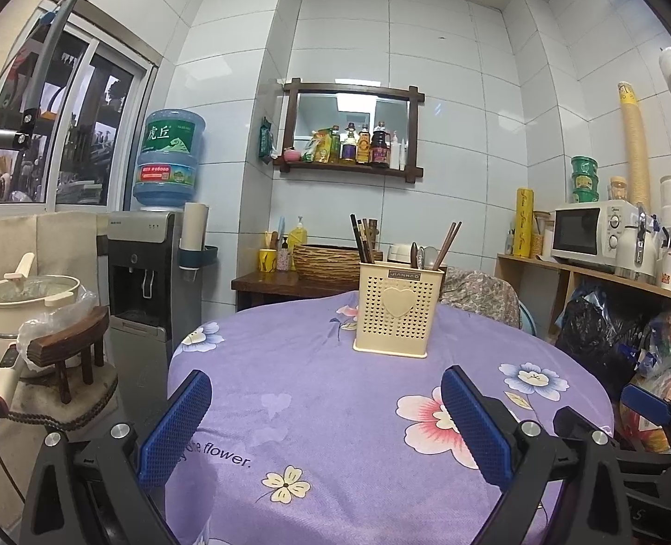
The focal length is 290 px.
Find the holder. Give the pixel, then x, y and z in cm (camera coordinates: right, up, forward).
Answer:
(397, 309), at (10.4, -6.2, 46.6)

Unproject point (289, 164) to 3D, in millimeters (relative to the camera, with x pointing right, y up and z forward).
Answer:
(-235, 560, 1387)

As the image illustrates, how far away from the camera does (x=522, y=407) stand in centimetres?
30.1

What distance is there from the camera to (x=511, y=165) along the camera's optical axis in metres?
1.376

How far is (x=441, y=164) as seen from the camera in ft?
4.624

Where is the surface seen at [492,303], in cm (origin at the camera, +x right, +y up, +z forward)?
(62.6, -11.7, 100.9)

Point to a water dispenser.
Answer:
(152, 265)

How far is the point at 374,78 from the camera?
136.1 cm

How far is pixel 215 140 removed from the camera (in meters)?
1.058

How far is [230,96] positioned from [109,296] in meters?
0.989

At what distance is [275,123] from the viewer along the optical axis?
1360 mm

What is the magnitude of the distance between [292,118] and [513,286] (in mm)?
1576

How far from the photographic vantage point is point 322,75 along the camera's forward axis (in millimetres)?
1376

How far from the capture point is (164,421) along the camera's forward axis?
0.221 feet

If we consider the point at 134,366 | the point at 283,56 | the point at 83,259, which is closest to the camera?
the point at 83,259

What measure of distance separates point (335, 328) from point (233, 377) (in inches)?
10.47

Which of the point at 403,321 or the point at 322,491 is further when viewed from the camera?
the point at 403,321

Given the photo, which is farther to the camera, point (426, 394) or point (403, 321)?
point (403, 321)

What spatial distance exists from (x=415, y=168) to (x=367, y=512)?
4.823 ft
